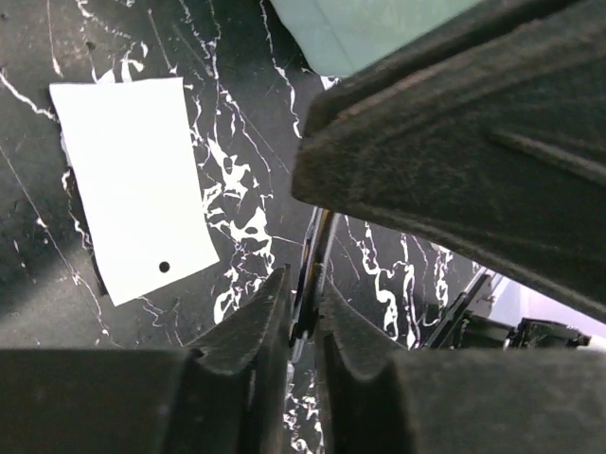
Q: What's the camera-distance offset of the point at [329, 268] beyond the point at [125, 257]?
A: 11.9 cm
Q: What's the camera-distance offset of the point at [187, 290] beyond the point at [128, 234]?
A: 3.0 cm
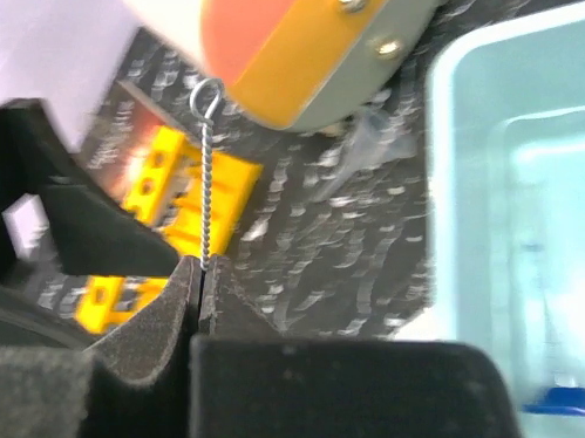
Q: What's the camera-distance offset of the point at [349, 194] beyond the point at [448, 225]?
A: 20.1 cm
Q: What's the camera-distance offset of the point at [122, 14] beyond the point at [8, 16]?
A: 11.9 cm
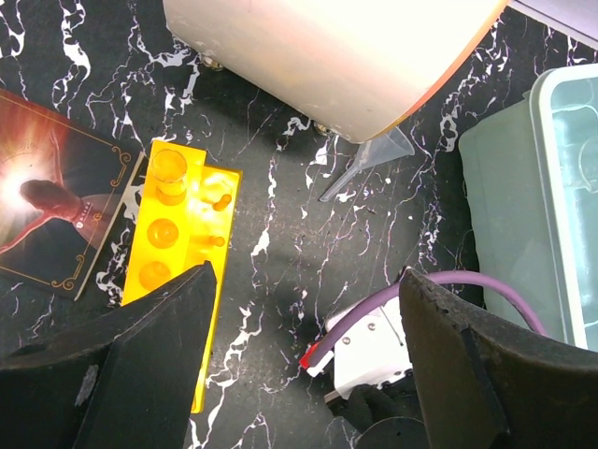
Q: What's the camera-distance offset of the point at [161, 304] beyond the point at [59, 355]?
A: 3.5 cm
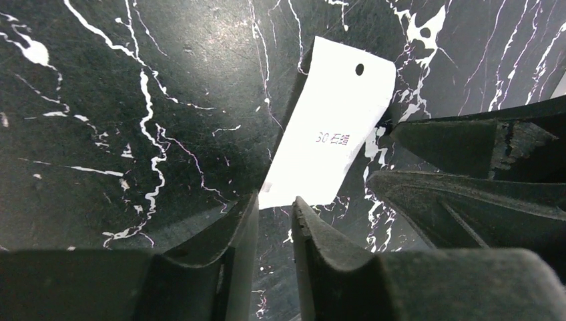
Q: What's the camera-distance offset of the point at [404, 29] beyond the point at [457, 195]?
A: 2.2 cm
